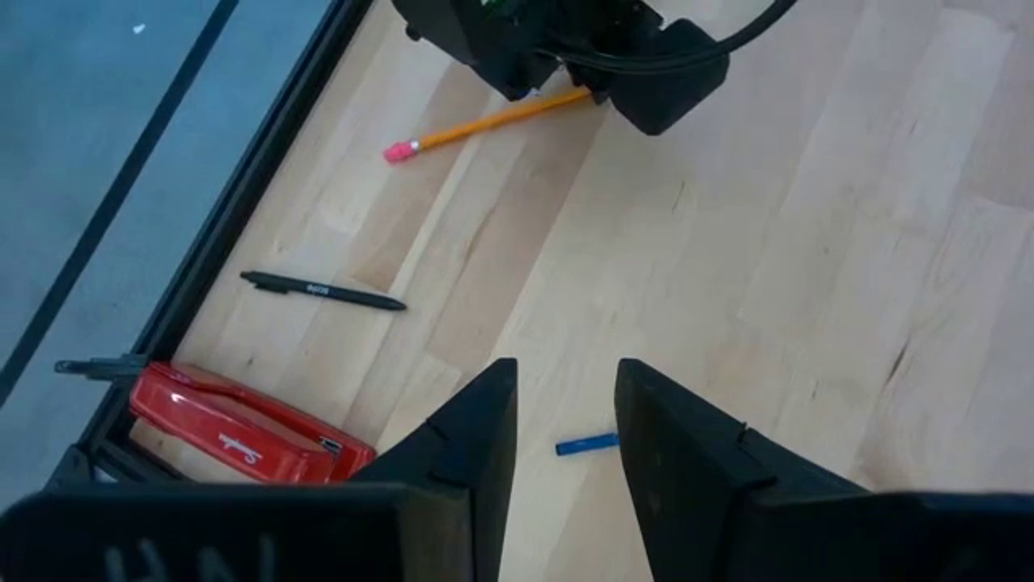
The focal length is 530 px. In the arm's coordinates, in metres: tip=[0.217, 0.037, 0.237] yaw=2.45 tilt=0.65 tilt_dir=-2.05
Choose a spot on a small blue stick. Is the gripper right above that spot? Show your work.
Small blue stick: pixel (601, 442)
Where the gripper would land: (599, 429)
Error right in the picture ≈ 0.001 m
Error up in the picture ≈ -0.009 m
Picture right, in the arm's axes = (cos(yaw), sin(yaw)) = (cos(2.45), sin(2.45)) = (-0.770, 0.638)
Picture up, in the arm's axes = (-sin(yaw), cos(yaw)) = (-0.638, -0.770)
Move = error right × picture right + error up × picture up = 0.001 × (-0.770, 0.638) + (-0.009) × (-0.638, -0.770) = (0.005, 0.008) m
Goal = tip + move = (0.217, 0.037) + (0.005, 0.008) = (0.222, 0.045) m
Length of the move = √(0.005² + 0.008²) = 0.009 m
Lined up (within 0.02 m)? 0.009 < 0.02, so yes
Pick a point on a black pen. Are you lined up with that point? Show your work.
Black pen: pixel (267, 282)
Where the gripper would land: (599, 429)
Error right in the picture ≈ -0.257 m
Error up in the picture ≈ 0.116 m
Picture right, in the arm's axes = (cos(yaw), sin(yaw)) = (cos(2.45), sin(2.45)) = (-0.770, 0.638)
Picture up, in the arm's axes = (-sin(yaw), cos(yaw)) = (-0.638, -0.770)
Move = error right × picture right + error up × picture up = -0.257 × (-0.770, 0.638) + 0.116 × (-0.638, -0.770) = (0.124, -0.253) m
Goal = tip + move = (0.217, 0.037) + (0.124, -0.253) = (0.341, -0.216) m
Length of the move = √(0.124² + (-0.253)²) = 0.282 m
Lined up (within 0.02 m)? 0.282 ≥ 0.02, so no
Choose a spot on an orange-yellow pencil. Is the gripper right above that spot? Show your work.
Orange-yellow pencil: pixel (404, 151)
Where the gripper would land: (599, 429)
Error right in the picture ≈ -0.146 m
Error up in the picture ≈ 0.218 m
Picture right, in the arm's axes = (cos(yaw), sin(yaw)) = (cos(2.45), sin(2.45)) = (-0.770, 0.638)
Picture up, in the arm's axes = (-sin(yaw), cos(yaw)) = (-0.638, -0.770)
Move = error right × picture right + error up × picture up = -0.146 × (-0.770, 0.638) + 0.218 × (-0.638, -0.770) = (-0.027, -0.261) m
Goal = tip + move = (0.217, 0.037) + (-0.027, -0.261) = (0.190, -0.224) m
Length of the move = √((-0.027)² + (-0.261)²) = 0.262 m
Lined up (within 0.02 m)? 0.262 ≥ 0.02, so no
